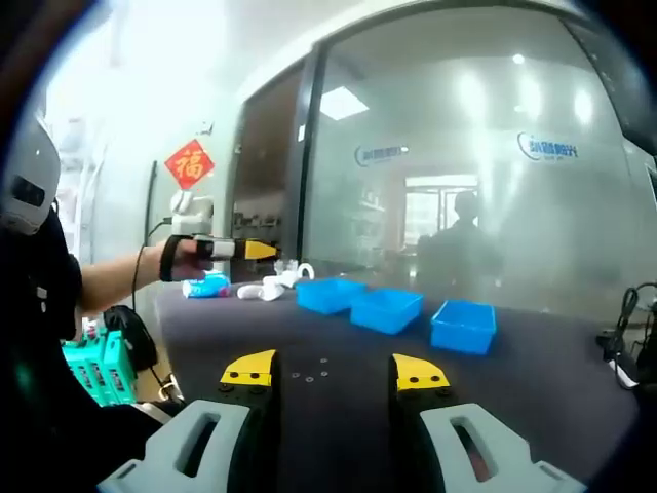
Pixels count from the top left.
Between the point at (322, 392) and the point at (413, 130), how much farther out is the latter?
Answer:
The distance from the camera to the point at (413, 130) exceeds that to the point at (322, 392) by 46.5 cm.
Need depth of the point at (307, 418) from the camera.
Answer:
Seen from the camera, the point at (307, 418) lies at a depth of 17.3 cm.
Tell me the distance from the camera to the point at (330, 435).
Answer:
The point at (330, 435) is at a depth of 15.1 cm.
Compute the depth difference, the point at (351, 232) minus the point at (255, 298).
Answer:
The camera's distance to the point at (351, 232) is greater than its distance to the point at (255, 298) by 30.0 cm.
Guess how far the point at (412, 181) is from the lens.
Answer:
In this image, the depth of the point at (412, 181) is roughly 70.9 cm.
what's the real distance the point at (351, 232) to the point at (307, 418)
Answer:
The actual distance between the point at (351, 232) and the point at (307, 418) is close to 75.6 cm.
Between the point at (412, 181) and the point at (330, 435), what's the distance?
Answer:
The straight-line distance between the point at (412, 181) and the point at (330, 435) is 75.0 cm.
